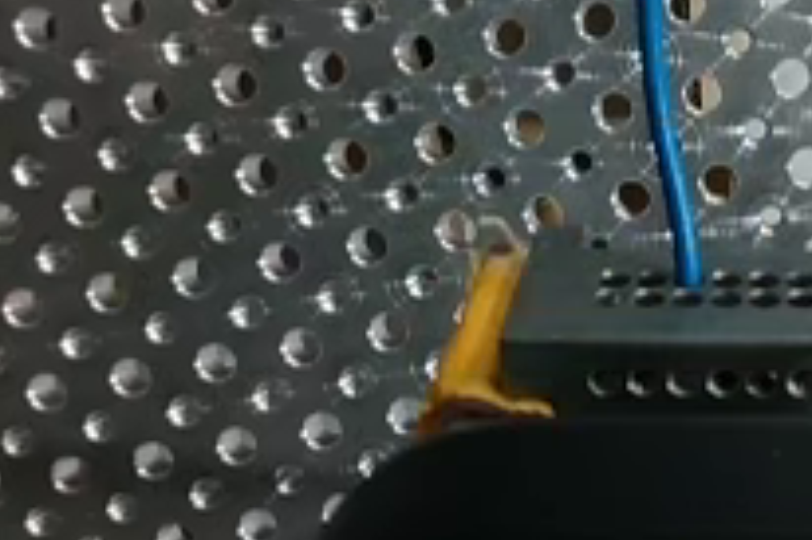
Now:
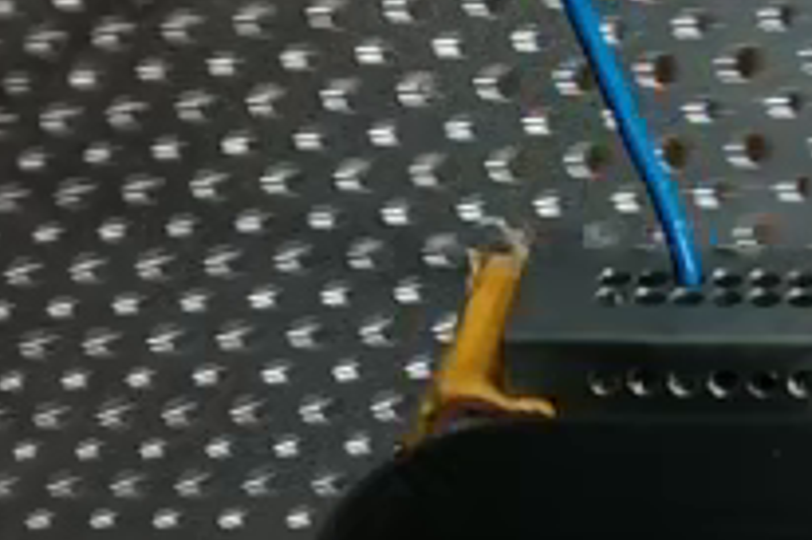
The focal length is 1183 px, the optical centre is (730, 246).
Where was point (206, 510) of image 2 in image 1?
out of view
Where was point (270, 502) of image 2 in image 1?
out of view
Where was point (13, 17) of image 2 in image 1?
out of view
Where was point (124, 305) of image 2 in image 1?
out of view
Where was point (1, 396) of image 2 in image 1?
out of view
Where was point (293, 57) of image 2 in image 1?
out of view
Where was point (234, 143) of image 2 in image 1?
out of view
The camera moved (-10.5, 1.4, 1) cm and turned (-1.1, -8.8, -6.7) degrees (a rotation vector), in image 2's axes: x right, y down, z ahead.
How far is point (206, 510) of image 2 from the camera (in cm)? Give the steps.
Match in image 1: out of view, so can't triangulate
Depth by eye ≈ 33.7 cm
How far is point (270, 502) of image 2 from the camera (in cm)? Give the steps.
Match in image 1: out of view, so can't triangulate
Depth by eye ≈ 33.2 cm
